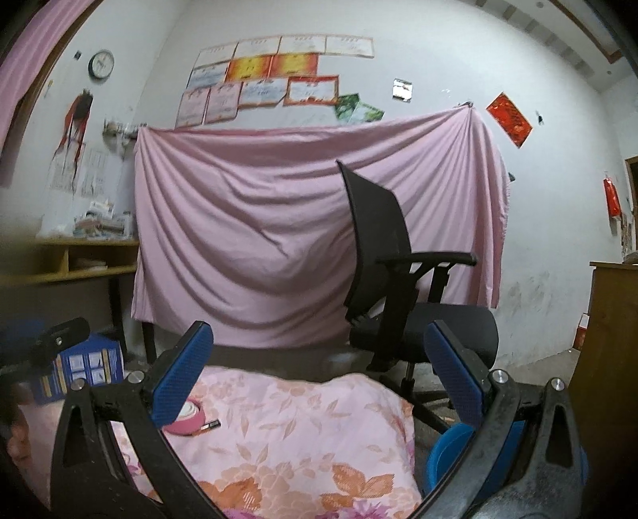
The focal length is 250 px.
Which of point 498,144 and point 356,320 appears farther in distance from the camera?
point 498,144

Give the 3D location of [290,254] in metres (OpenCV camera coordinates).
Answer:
(-0.102, -0.003, 1.022)

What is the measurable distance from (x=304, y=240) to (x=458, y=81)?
4.470 ft

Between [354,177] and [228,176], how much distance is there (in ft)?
1.999

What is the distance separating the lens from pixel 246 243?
1.032 m

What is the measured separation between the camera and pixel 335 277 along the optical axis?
102.3 centimetres

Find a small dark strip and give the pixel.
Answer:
(210,426)

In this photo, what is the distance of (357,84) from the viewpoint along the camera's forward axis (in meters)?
1.059

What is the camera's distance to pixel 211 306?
1019 millimetres

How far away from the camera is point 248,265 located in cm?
102.1

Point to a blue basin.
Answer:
(451, 455)

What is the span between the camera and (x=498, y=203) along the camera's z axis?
88.6cm

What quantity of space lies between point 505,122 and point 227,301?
188.7cm

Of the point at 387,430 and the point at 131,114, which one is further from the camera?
the point at 131,114

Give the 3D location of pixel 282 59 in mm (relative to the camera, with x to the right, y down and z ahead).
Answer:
(-187, -1129, 1078)

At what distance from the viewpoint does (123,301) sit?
45.11 inches

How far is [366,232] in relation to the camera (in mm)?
659

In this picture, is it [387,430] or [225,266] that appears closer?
[387,430]

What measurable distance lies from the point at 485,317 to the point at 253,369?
3.414 feet
